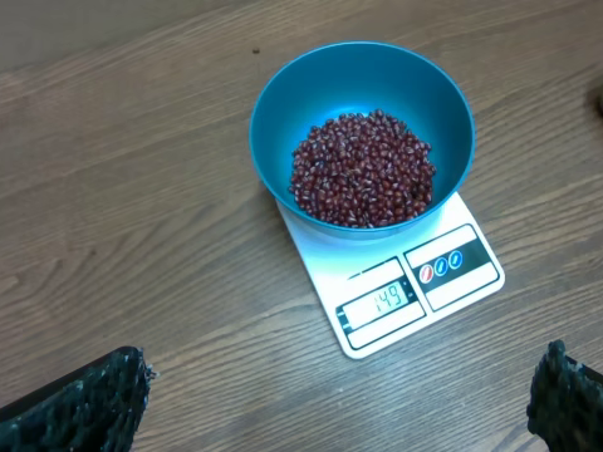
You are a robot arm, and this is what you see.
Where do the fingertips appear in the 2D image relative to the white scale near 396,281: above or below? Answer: below
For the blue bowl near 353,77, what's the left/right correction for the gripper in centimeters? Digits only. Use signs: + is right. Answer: 0.6
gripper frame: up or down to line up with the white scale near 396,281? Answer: down
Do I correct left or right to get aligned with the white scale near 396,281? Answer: right
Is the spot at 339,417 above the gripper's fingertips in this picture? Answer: no
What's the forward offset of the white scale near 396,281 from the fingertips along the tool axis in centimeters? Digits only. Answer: 21.8
